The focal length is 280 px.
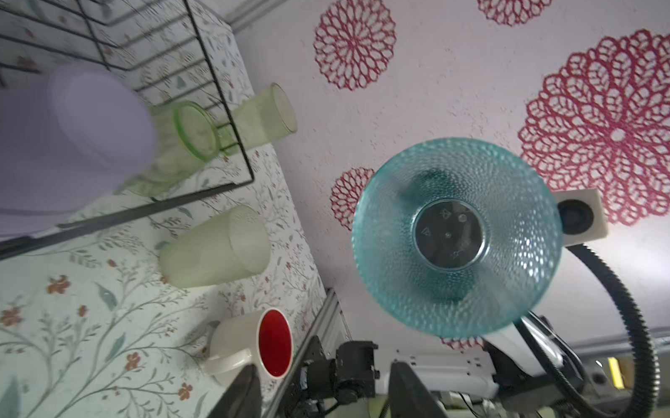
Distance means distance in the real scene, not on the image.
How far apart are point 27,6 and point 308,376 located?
23.82 inches

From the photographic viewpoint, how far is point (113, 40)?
0.37 meters

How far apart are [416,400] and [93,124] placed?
0.20 m

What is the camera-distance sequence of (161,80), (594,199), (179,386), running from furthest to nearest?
(161,80) > (179,386) > (594,199)

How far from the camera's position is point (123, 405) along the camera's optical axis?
254mm

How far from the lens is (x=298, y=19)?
73.8cm

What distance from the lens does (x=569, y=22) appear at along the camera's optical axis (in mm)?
605

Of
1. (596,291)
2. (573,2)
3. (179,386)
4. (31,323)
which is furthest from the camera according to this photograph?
(596,291)

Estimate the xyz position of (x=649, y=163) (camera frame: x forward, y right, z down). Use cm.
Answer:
(61.7, 66.6, -9.0)

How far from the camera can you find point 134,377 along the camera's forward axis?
27.0 centimetres

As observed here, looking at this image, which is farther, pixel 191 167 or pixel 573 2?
pixel 573 2

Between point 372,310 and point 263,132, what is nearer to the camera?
point 263,132

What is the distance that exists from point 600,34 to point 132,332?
0.93 meters

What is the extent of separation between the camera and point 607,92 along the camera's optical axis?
612 millimetres

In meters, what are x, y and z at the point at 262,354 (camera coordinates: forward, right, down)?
(0.389, -0.104, 0.193)

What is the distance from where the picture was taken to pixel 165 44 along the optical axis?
1.543ft

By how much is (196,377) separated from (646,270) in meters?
0.93

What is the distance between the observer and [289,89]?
78.0cm

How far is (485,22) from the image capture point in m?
0.64

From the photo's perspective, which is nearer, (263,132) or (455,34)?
(263,132)

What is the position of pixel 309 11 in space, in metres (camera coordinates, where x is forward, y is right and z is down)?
(0.727, -0.065, -0.468)

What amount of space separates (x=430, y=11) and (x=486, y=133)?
294 mm

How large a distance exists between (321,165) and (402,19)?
1.250 feet
